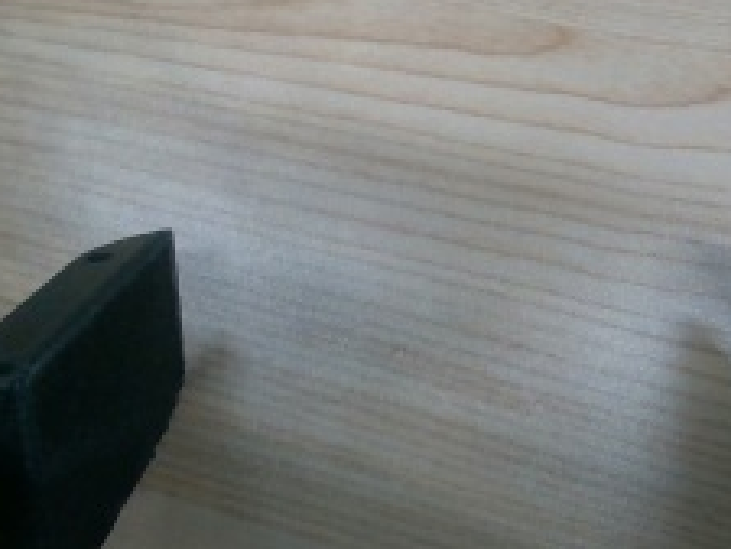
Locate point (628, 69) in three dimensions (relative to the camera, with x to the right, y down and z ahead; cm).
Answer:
(4.8, -3.7, 12.4)

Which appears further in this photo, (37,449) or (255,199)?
(255,199)

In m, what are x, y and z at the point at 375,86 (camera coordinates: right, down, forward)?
(0.002, -0.034, 0.125)

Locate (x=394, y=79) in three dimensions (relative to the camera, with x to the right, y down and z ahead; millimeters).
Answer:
(5, -35, 125)

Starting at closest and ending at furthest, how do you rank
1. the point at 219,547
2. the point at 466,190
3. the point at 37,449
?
the point at 37,449
the point at 219,547
the point at 466,190

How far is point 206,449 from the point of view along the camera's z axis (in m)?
0.100

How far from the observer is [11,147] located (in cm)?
12.2

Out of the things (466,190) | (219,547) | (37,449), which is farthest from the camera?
(466,190)

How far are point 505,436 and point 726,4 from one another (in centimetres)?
9.4

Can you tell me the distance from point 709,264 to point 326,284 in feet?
0.195

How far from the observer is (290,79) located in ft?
0.414

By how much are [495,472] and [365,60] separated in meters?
0.075

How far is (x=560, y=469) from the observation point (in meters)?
0.096

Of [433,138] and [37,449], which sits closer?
[37,449]

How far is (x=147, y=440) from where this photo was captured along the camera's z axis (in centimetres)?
9.1

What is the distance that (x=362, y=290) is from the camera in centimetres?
10.8

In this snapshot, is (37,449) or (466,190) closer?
(37,449)

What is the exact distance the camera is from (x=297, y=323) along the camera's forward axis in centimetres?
10.6

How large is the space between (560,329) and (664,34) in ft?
0.208

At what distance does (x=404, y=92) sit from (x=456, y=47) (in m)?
0.014

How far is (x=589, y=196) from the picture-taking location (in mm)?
113

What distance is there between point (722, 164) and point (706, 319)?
29 millimetres

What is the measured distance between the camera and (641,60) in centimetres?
12.5
